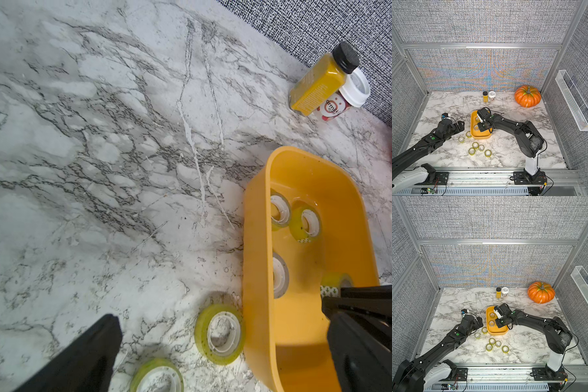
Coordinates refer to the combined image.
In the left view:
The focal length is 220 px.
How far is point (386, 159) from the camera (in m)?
0.495
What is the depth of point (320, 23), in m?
0.417
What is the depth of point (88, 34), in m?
0.244
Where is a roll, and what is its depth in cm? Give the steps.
Position in the image: (200, 335)
Opposite edges: (194, 334), (244, 334)
Apparent span = 244 - 194 = 50 px
Real span ≈ 4.8 cm
Depth = focal length × real span / apparent span = 220 × 4.8 / 50 = 21.1 cm
